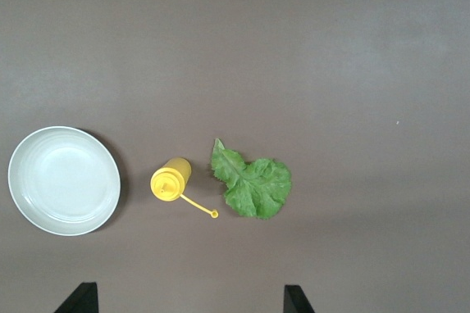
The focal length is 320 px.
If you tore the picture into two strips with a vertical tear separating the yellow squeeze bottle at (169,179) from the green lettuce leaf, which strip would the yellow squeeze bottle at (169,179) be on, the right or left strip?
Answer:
Left.
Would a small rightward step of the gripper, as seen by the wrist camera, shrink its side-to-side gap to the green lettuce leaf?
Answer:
Yes.
